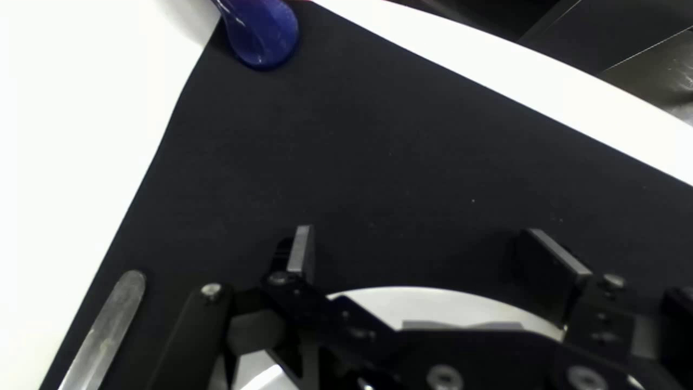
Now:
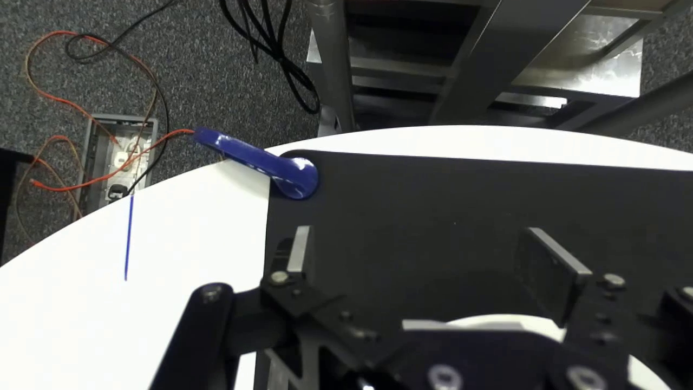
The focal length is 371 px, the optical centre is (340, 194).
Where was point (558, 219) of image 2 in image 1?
[632, 258]
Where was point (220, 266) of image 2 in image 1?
[91, 121]
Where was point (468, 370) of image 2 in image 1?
on the gripper
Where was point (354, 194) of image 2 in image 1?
[341, 93]
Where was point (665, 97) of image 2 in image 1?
out of view
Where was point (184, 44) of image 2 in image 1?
out of view
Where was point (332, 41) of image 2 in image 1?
out of view
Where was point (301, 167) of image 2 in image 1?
[274, 12]
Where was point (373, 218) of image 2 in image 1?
[354, 143]
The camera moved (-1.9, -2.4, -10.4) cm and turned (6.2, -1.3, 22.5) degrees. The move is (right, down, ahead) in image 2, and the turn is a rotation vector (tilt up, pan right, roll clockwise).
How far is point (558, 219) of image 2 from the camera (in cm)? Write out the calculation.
Match in image 1: (632, 258)
Lens distortion: small
Corrected for the turn = (632, 258) rotated by (-6.2, 1.3, -22.5) degrees = (658, 178)
Shift in x = 658 - 558 = 100 px
Pixels from centre = 658 - 340 = 318 px
Depth = (focal length · move right - pixels from centre · move ahead) / shift = (371 · (-1.9) - 318 · (-10.4)) / 100 = (-704.9 - (-3307.2)) / 100 = 2602.3 / 100 = 26.0 cm
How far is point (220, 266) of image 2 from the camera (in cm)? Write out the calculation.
Match in image 1: (91, 121)
Lens distortion: small
Corrected for the turn = (91, 121) rotated by (-6.2, 1.3, -22.5) degrees = (102, 259)
Shift in x = 102 - 220 = -118 px
Pixels from centre = 102 - 340 = -238 px
Depth = (focal length · move right - pixels from centre · move ahead) / shift = (371 · (-1.9) - (-238) · (-10.4)) / (-118) = (-704.9 - 2475.2) / (-118) = -3180.1 / (-118) = 26.9 cm
